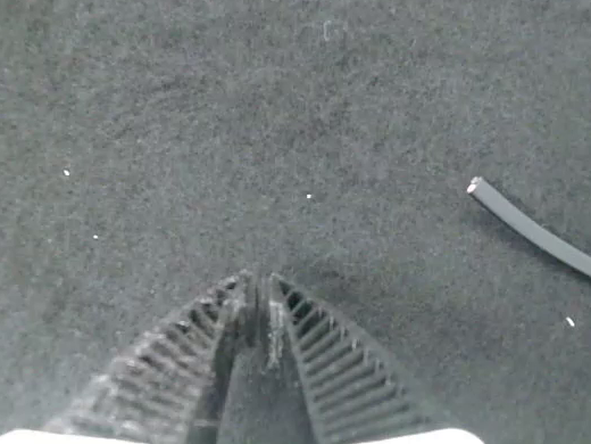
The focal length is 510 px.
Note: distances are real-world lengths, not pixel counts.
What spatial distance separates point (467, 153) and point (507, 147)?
0.037 feet

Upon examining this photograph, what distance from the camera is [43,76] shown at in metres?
0.14

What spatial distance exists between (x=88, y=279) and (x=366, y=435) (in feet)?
0.29

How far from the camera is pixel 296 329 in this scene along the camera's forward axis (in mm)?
110

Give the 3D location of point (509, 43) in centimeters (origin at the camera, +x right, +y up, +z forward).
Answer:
(6.0, 5.0, 14.6)

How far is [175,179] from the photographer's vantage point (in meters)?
0.14

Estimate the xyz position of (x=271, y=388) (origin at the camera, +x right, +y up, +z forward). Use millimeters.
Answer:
(-6, -43, 133)

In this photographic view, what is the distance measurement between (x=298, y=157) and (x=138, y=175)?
44 millimetres

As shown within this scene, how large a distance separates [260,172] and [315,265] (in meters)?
0.03

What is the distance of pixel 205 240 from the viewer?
0.14 metres

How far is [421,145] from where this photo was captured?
143 mm

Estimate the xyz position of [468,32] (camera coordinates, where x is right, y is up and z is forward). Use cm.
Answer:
(4.9, 5.3, 14.6)

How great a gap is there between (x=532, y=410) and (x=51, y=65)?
0.16 meters

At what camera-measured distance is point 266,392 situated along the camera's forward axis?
0.13 metres

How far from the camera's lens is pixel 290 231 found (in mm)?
140

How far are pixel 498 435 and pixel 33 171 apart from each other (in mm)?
142

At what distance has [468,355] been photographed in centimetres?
13.9

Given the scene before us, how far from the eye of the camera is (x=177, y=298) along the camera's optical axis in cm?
13.7
